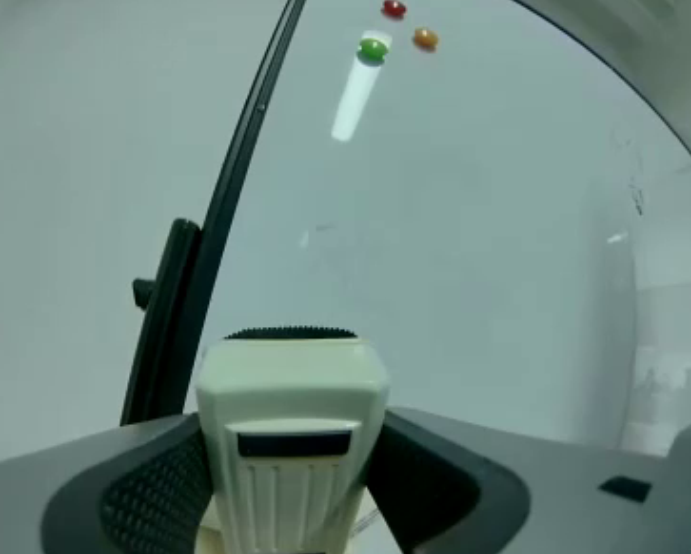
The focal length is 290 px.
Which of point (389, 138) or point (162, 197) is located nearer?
point (162, 197)

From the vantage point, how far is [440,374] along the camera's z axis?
21.4cm

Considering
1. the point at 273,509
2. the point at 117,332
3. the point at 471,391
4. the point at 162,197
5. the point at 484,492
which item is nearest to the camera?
the point at 484,492

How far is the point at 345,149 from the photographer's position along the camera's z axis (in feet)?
0.742

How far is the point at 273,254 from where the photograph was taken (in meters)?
0.195

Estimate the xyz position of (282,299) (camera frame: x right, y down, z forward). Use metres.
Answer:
(-0.042, 0.016, 0.191)

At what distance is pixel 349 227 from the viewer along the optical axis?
8.42 inches

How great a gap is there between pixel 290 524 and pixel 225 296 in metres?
0.141

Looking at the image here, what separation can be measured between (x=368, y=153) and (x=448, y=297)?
0.133 metres

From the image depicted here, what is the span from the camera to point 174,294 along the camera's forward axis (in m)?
0.161

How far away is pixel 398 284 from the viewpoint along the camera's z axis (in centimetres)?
21.7

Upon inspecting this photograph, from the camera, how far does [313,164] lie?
0.216 m

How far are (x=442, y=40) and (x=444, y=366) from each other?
1.198 ft

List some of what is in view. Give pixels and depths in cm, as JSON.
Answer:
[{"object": "cream-white eraser", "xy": [288, 435], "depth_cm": 6.5}]

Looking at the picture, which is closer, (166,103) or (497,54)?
(166,103)

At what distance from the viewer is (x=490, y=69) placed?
12.14 inches

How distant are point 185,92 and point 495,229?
30.4 cm

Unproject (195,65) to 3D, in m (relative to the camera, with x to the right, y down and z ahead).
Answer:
(-0.134, -0.206, 0.212)
